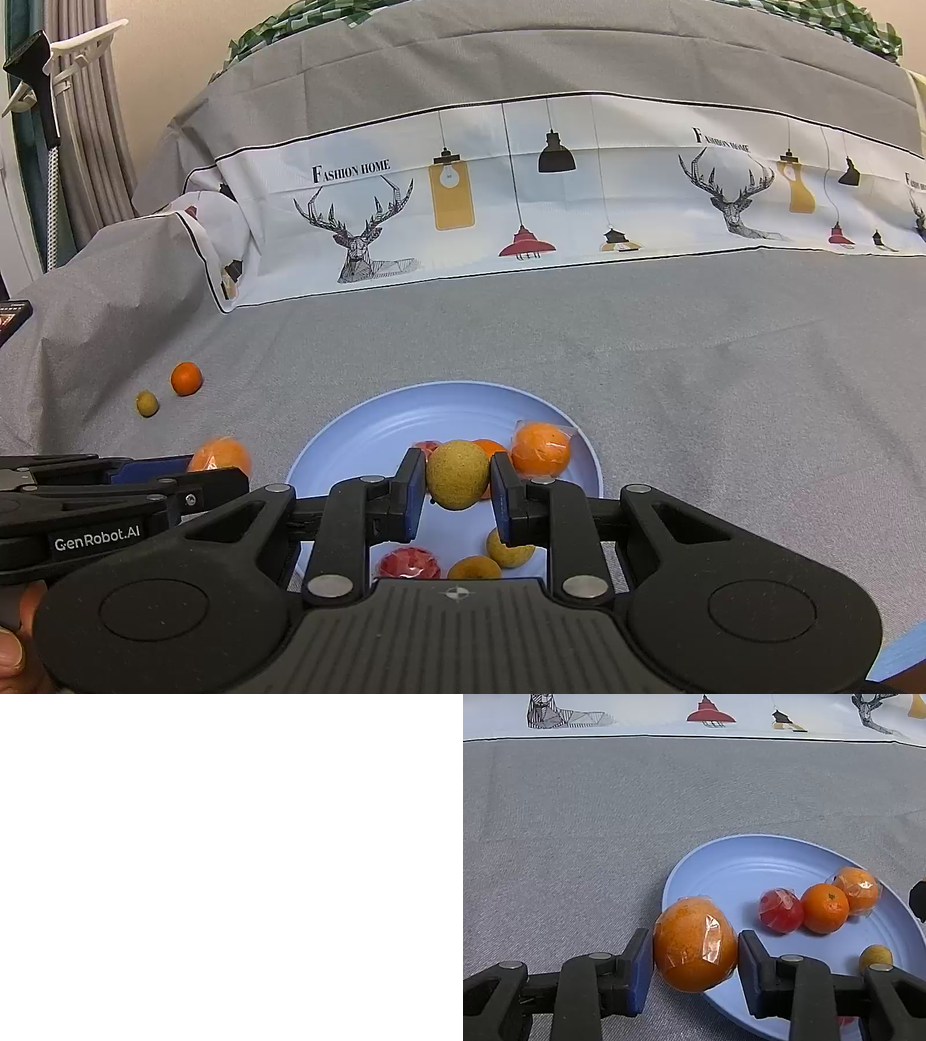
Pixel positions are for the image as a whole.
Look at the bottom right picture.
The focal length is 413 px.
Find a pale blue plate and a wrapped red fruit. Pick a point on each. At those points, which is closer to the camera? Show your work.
Pale blue plate: pixel (744, 858), depth ≈ 33.8 cm
Wrapped red fruit: pixel (782, 910), depth ≈ 28.1 cm
Comparison: 28.1 < 33.8
Closer: wrapped red fruit
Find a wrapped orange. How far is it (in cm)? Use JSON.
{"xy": [857, 890], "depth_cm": 30.2}
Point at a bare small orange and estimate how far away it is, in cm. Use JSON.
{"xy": [824, 908], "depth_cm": 28.2}
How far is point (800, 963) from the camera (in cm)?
10.5
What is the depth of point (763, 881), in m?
0.330
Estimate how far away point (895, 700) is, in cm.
78.7
